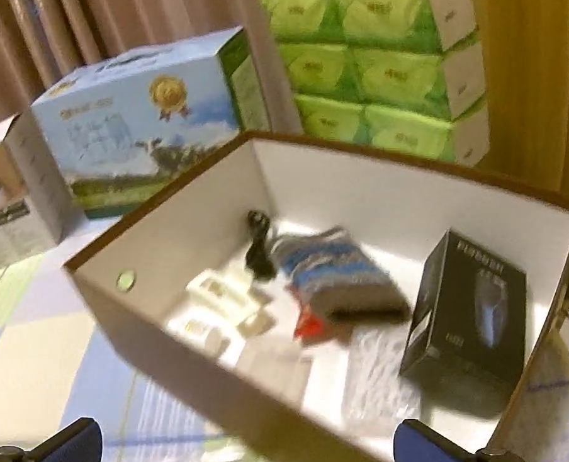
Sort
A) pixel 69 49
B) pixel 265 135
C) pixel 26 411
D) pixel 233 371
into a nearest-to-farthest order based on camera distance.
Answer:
pixel 233 371
pixel 26 411
pixel 265 135
pixel 69 49

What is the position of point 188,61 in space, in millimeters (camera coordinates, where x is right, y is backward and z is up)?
(-102, -492, 191)

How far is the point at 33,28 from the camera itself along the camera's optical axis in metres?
1.216

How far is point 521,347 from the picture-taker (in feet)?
0.975

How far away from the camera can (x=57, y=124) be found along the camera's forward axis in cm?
56.4

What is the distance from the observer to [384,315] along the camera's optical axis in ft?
1.234

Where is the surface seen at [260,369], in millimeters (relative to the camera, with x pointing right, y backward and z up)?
(-20, -380, -115)

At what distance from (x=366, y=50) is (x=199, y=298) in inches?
13.45

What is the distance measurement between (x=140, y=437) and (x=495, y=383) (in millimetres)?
278

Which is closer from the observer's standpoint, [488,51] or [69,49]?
[488,51]

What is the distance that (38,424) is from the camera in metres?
0.373

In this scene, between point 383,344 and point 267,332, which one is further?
point 267,332

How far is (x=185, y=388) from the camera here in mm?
322

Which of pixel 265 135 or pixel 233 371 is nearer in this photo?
pixel 233 371

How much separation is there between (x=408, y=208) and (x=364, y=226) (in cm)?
6.4

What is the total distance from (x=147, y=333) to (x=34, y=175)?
0.427 meters

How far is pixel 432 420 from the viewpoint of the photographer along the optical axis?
304 millimetres

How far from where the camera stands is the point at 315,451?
0.742 feet

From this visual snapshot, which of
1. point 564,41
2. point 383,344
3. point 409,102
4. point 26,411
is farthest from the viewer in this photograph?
point 564,41

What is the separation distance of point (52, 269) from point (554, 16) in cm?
82.0

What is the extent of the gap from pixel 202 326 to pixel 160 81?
283mm

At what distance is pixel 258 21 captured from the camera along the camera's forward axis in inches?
53.23

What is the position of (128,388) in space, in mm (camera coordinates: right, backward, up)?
(-142, -392, -140)
